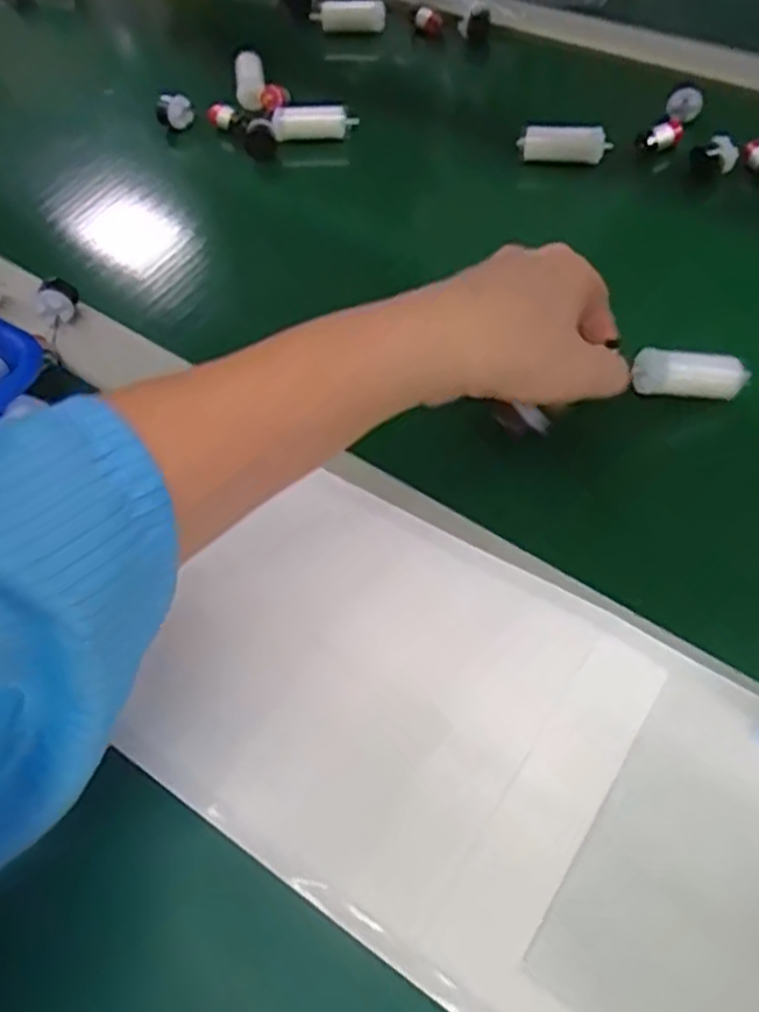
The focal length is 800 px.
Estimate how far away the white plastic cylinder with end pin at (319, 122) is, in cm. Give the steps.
Edges: (270, 124), (358, 121)
Physical size ≈ 6.3 cm
Size in the image = √((358 - 270)² + (124 - 121)²) = 88 px
Distance from the camera = focal length · physical size / size in the image = 800 · 6.3 / 88 = 57.3 cm
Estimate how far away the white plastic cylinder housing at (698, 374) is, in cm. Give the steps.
Edges: (630, 370), (750, 376)
Physical size ≈ 5.7 cm
Size in the image = √((750 - 630)² + (376 - 370)²) = 120 px
Distance from the camera = focal length · physical size / size in the image = 800 · 5.7 / 120 = 38.0 cm
